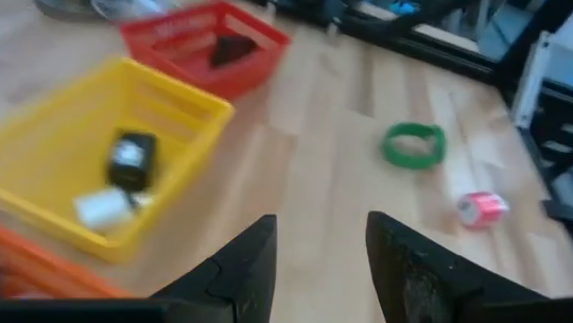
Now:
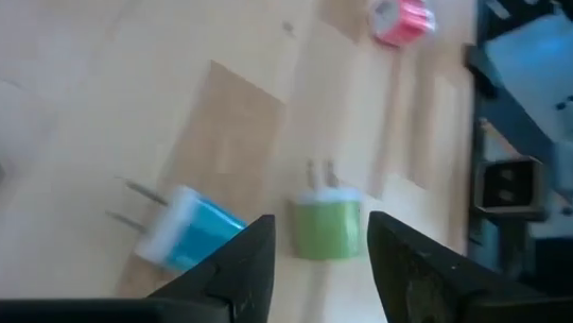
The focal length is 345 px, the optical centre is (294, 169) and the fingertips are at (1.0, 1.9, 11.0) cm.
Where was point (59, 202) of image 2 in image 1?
out of view
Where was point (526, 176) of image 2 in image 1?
out of view
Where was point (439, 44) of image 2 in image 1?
[518, 209]
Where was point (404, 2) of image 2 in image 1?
[478, 197]
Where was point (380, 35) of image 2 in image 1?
[471, 223]
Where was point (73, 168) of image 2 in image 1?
out of view
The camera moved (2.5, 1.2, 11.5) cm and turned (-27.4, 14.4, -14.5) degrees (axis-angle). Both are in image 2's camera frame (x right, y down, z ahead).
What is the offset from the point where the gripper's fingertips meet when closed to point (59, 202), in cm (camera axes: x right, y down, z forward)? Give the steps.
Match in image 1: out of view, so can't triangulate
Depth ≈ 12.6 cm
Right of the camera = (x - centre x) * depth / focal length = (59 - 294) * 12.6 / 345 = -8.6 cm
Down from the camera = (y - centre y) * depth / focal length = (202 - 169) * 12.6 / 345 = 1.2 cm
Offset = (right, down, depth) - fingertips = (-8.6, 1.2, 12.6) - (1.0, 1.9, 11.0) = (-9.6, -0.7, 1.6) cm
Between the fingers? no
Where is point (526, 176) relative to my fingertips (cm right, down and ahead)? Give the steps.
Match in image 1: out of view, so can't triangulate
Depth ≈ 25.5 cm
Right of the camera ≈ 17.4 cm
Down from the camera ≈ 0.6 cm
Offset = (right, down, depth) - fingertips = (17.4, 0.6, 25.5) - (1.0, 1.9, 11.0) = (16.4, -1.3, 14.5) cm
Between the fingers? no
